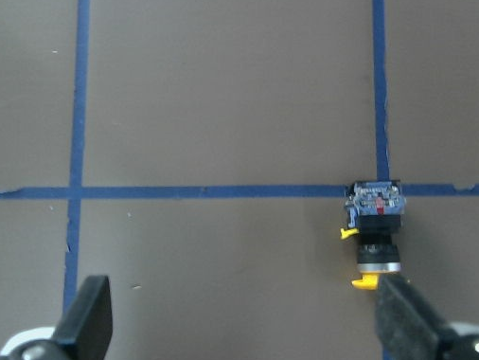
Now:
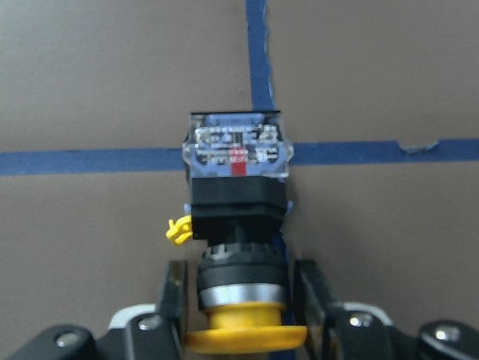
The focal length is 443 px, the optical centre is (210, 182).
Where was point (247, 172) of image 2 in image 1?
[384, 212]
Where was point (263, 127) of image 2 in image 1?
[392, 189]
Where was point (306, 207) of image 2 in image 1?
[403, 219]
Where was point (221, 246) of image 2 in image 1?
[373, 245]
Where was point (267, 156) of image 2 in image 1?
[394, 203]
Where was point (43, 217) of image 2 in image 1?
[272, 221]
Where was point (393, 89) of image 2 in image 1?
[454, 154]
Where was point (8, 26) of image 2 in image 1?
[240, 110]
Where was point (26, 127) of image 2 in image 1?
[259, 173]
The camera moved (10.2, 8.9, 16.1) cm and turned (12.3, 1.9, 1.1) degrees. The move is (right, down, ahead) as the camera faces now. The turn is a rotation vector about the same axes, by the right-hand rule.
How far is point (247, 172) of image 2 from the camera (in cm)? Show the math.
In image 1: (384, 212)
Lens distortion: small
Corrected for the turn = (384, 212) rotated by (-12.3, -1.9, -1.1) degrees = (375, 306)
Parallax in y = 306 − 172 = 134 px
Pixels from centre = 306 − 182 = 124 px
Depth = (focal length × move down − pixels from centre × move ahead) / parallax = (443 × 8.9 − 124 × 16.1) / 134 = (3942.7 − 1996.4) / 134 = 1946.3 / 134 = 14.5 cm
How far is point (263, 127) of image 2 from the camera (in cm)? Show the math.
In image 1: (392, 189)
Lens distortion: small
Corrected for the turn = (392, 189) rotated by (-12.3, -1.9, -1.1) degrees = (380, 282)
Parallax in y = 282 − 127 = 155 px
Pixels from centre = 282 − 182 = 100 px
Depth = (focal length × move down − pixels from centre × move ahead) / parallax = (443 × 8.9 − 100 × 16.1) / 155 = (3942.7 − 1610) / 155 = 2332.7 / 155 = 15.0 cm
